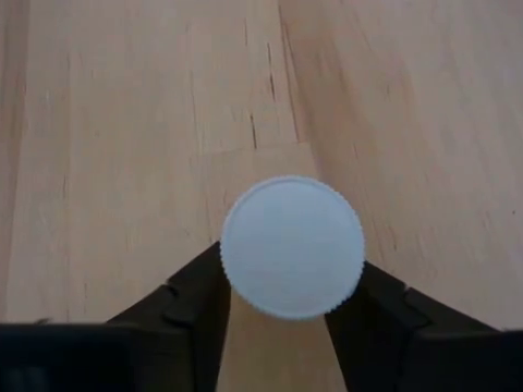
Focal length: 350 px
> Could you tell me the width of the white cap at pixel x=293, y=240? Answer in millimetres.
26 millimetres.
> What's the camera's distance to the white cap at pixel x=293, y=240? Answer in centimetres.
6.5 centimetres.
